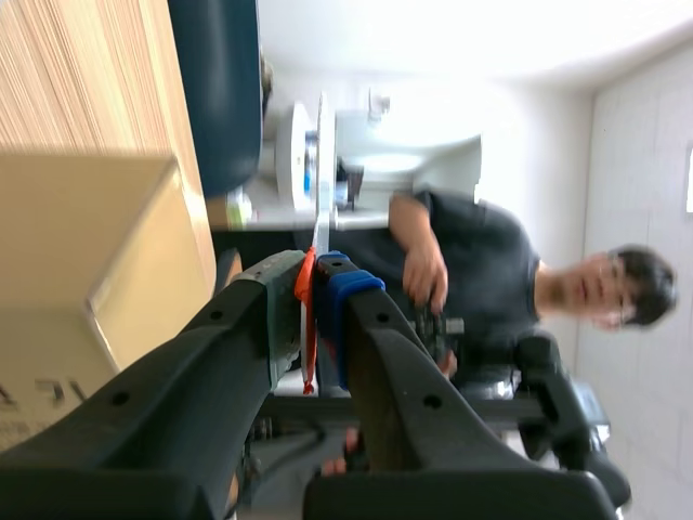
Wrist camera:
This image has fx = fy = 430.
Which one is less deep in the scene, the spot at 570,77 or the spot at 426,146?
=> the spot at 570,77
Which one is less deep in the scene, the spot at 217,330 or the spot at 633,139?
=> the spot at 217,330
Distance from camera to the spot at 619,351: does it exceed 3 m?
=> nope
